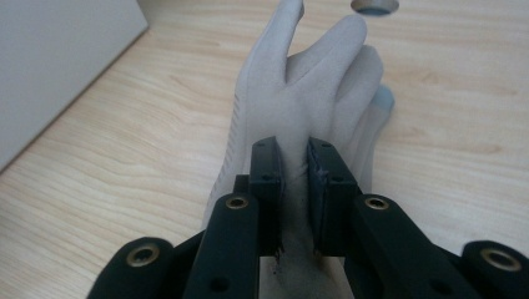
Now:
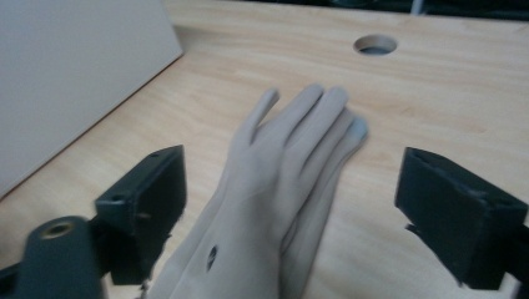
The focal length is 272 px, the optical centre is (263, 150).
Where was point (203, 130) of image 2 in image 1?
[196, 118]
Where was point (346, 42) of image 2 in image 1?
[341, 3]
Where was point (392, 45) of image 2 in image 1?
[392, 4]
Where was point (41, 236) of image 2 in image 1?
on the gripper
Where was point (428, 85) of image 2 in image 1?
[443, 46]
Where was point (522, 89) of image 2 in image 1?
out of view
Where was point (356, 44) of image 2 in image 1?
[351, 5]
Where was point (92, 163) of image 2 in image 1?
[59, 174]
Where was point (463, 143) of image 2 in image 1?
[497, 109]
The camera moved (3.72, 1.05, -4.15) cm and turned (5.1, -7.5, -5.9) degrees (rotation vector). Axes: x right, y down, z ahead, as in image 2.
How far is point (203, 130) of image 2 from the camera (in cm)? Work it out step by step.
Match in image 1: (196, 118)
Lens distortion: small
Corrected for the turn = (196, 118) rotated by (-5.1, 7.5, 5.9) degrees = (235, 138)
Parallax in x = 235 - 203 = 32 px
Pixels from centre = 235 - 263 = -28 px
Depth = (focal length × move right - pixels from centre × move ahead) / parallax = (272 × 3.72 - (-28) × (-4.15)) / 32 = (1011.84 - 116.2) / 32 = 895.64 / 32 = 28.0 cm
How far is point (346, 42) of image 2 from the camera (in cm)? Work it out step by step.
Match in image 1: (341, 3)
Lens distortion: small
Corrected for the turn = (341, 3) rotated by (-5.1, 7.5, 5.9) degrees = (391, 37)
Parallax in x = 391 - 346 = 45 px
Pixels from centre = 391 - 263 = 128 px
Depth = (focal length × move right - pixels from centre × move ahead) / parallax = (272 × 3.72 - 128 × (-4.15)) / 45 = (1011.84 - (-531.2)) / 45 = 1543.04 / 45 = 34.3 cm
